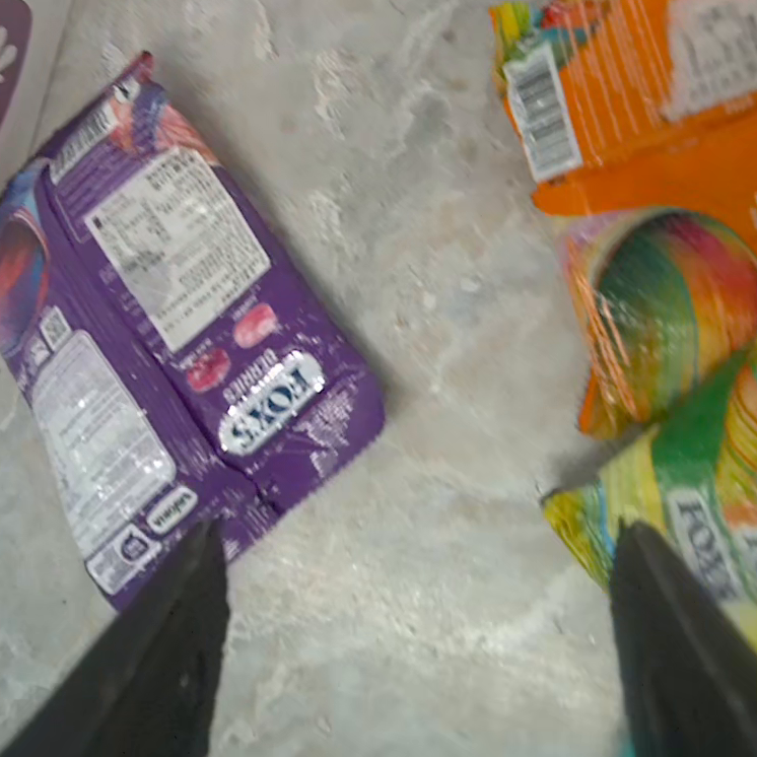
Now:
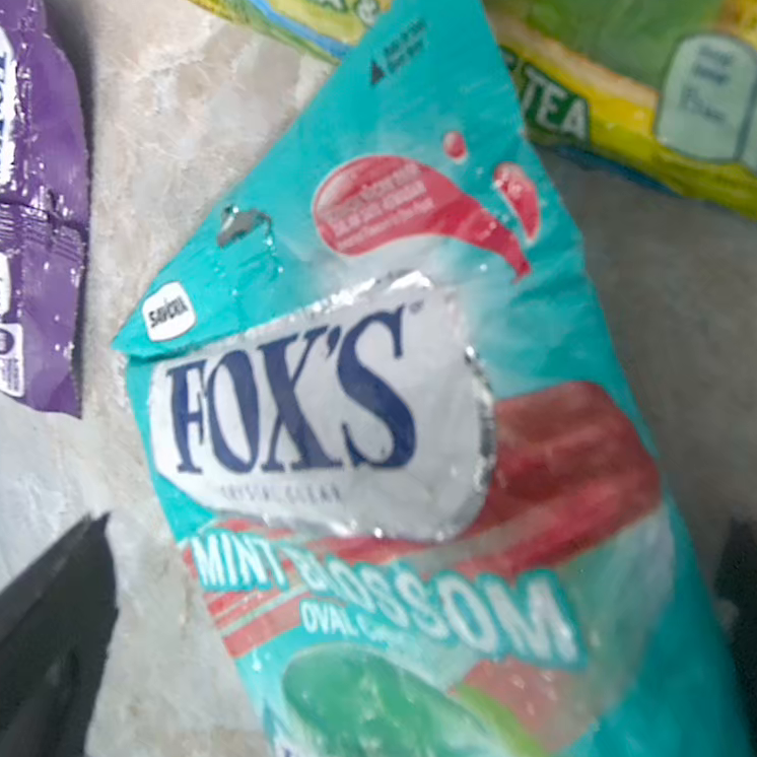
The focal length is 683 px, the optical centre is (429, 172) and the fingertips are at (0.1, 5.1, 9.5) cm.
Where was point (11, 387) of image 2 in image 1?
[109, 583]
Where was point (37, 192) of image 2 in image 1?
[264, 475]
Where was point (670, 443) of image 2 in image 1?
out of view
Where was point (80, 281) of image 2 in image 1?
[244, 544]
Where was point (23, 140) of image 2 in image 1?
[290, 445]
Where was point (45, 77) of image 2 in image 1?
[351, 428]
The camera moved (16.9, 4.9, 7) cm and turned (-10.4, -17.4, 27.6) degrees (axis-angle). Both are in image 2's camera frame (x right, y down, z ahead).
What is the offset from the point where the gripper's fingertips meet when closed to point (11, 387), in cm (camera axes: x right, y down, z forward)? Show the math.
Match in image 1: (109, 583)
Lens distortion: small
With the camera's turn undone = (109, 583) rotated by (10.4, 17.4, -27.6) degrees = (511, 458)
Disparity in x = 511 - 11 = 500 px
Pixels from centre = 511 - 429 = 82 px
Depth = (focal length * move right - pixels from centre * move ahead) / disparity = (683 * 16.9 - 82 * 7) / 500 = (11542.7 - 574) / 500 = 10968.7 / 500 = 21.9 cm
Right of the camera ~ -13.4 cm
Down from the camera ~ 6.4 cm
Offset = (right, down, depth) - fingertips = (-13.4, 6.4, 21.9) - (0.1, 5.1, 9.5) = (-13.5, 1.3, 12.4) cm
Between the fingers? no
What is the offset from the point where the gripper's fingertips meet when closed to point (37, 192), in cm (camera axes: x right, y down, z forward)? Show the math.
Match in image 1: (264, 475)
Lens distortion: small
With the camera's turn undone = (264, 475) rotated by (10.4, 17.4, -27.6) degrees = (592, 331)
Disparity in x = 592 - 37 = 555 px
Pixels from centre = 592 - 429 = 163 px
Depth = (focal length * move right - pixels from centre * move ahead) / disparity = (683 * 16.9 - 163 * 7) / 555 = (11542.7 - 1141) / 555 = 10401.7 / 555 = 18.7 cm
Right of the camera = (x - centre x) * depth / focal length = (37 - 429) * 18.7 / 683 = -10.7 cm
Down from the camera = (y - centre y) * depth / focal length = (192 - 172) * 18.7 / 683 = 0.5 cm
Offset = (right, down, depth) - fingertips = (-10.7, 0.5, 18.7) - (0.1, 5.1, 9.5) = (-10.8, -4.6, 9.2) cm
Between the fingers? no
